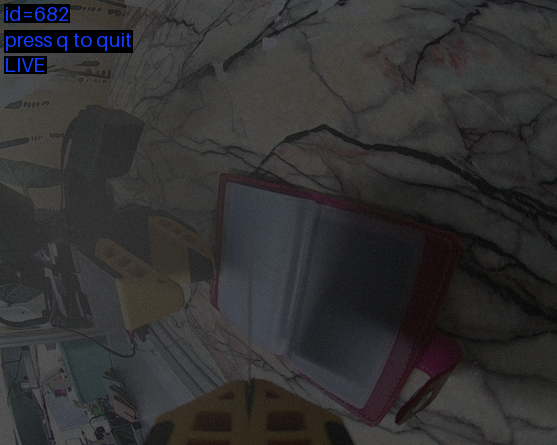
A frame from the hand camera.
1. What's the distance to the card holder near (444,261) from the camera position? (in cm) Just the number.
9.1
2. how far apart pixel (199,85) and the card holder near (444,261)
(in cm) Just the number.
22.9
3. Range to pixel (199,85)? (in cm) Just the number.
23.3
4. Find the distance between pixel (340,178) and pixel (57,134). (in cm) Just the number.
69.7
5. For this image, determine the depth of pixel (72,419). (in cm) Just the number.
255.6
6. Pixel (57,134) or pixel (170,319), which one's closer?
pixel (170,319)
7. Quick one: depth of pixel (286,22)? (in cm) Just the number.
15.0
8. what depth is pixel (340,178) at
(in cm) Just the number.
13.6
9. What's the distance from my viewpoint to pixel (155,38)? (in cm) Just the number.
32.5
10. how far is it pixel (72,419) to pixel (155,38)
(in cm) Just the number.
424.0
